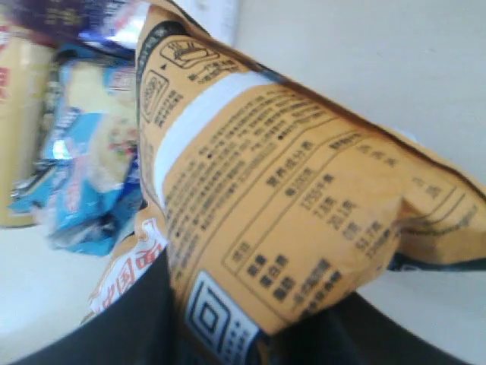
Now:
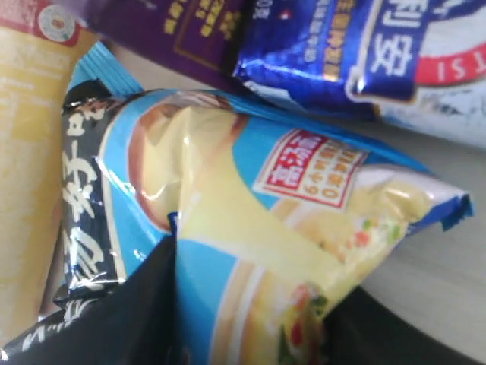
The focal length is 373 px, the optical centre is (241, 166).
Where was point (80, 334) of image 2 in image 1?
on the gripper
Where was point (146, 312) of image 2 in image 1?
on the gripper
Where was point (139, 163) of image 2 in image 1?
[72, 89]
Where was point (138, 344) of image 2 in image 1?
on the gripper
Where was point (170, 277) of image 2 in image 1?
on the gripper
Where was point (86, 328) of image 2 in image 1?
on the gripper
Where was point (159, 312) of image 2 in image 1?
on the gripper
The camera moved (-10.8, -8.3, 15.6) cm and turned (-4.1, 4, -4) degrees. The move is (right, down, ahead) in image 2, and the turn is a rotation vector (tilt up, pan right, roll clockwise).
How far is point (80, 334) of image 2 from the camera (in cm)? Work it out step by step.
Same point in image 1: it moves with the camera, so can't triangulate
Depth by eye ~ 6.7 cm
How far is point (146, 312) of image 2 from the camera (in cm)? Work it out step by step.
Same point in image 1: it moves with the camera, so can't triangulate
Depth by eye ~ 7.7 cm
